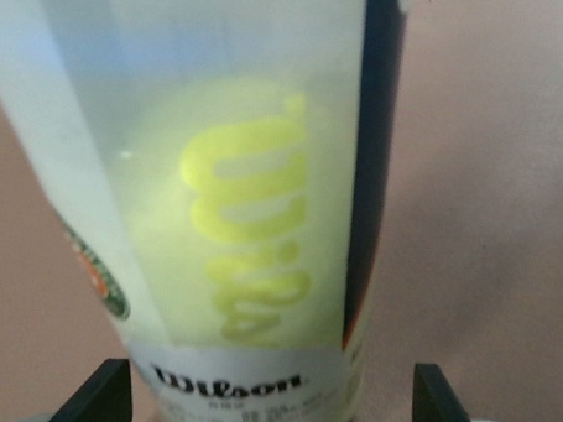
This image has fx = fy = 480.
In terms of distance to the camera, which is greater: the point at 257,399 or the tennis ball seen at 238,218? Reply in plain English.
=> Ranking the point at 257,399 and the tennis ball seen at 238,218 by depth, the farther comes out as the point at 257,399.
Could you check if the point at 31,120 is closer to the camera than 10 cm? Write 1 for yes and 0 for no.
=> 1
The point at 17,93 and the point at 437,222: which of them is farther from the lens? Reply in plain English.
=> Between the point at 437,222 and the point at 17,93, the one that lies farther from the camera is the point at 437,222.
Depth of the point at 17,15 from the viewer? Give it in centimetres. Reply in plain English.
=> Measured from the camera, the point at 17,15 is 5.9 cm away.
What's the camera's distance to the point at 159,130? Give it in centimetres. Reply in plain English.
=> The distance from the camera to the point at 159,130 comes out to 6.8 cm.
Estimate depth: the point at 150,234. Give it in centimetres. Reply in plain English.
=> From where the picture was taken, the point at 150,234 is about 8.0 cm away.
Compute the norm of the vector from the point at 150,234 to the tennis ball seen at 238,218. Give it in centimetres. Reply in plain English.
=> The 3D distance between the point at 150,234 and the tennis ball seen at 238,218 comes to 1.5 cm.
